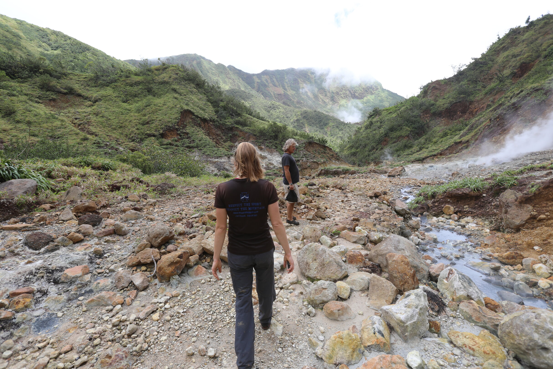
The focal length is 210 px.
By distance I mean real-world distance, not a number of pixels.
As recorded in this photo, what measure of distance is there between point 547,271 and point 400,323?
2.59 metres

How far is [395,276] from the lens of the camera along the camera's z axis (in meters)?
2.58

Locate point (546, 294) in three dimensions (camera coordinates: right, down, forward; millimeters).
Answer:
(3215, 1308, 2515)

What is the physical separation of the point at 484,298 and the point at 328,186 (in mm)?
7654

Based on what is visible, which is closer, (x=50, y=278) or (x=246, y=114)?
(x=50, y=278)

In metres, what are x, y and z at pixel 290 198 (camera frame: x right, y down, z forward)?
(0.32, 0.31, 4.76)

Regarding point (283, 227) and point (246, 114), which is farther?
point (246, 114)

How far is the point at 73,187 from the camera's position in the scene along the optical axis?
16.4ft

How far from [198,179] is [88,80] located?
24.9m

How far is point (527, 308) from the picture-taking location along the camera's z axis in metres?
2.25

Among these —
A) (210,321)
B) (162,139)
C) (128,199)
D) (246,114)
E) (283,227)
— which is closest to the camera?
(283,227)

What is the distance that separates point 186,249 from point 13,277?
73.6 inches

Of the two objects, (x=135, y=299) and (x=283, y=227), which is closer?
(x=283, y=227)

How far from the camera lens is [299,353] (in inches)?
74.6

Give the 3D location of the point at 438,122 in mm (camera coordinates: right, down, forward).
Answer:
(19842, -7600, 25724)

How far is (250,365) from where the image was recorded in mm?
1674

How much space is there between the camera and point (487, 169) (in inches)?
422

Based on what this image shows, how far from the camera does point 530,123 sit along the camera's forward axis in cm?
1444

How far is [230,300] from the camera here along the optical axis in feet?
8.28

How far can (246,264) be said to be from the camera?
182 centimetres

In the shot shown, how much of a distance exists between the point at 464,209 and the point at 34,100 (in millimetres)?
30639

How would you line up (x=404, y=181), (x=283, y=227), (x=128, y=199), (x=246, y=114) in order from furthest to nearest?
(x=246, y=114), (x=404, y=181), (x=128, y=199), (x=283, y=227)

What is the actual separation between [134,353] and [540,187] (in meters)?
6.96
